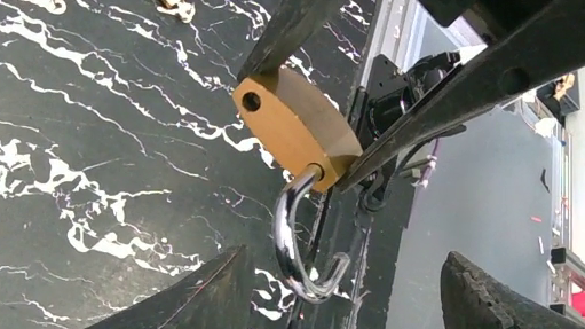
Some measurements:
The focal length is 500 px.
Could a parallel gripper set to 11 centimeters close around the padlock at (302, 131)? yes
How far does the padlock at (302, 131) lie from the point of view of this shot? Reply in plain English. About 17.0 centimeters from the camera.
